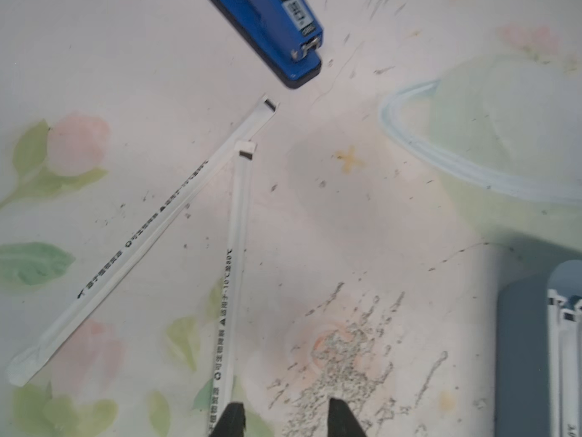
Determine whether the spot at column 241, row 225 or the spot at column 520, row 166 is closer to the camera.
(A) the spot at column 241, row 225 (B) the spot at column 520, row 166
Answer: (A)
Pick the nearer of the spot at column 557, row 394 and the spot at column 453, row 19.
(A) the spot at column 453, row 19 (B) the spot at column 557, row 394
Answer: (B)
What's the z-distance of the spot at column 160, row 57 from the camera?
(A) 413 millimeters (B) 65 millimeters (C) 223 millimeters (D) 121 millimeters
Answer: (C)
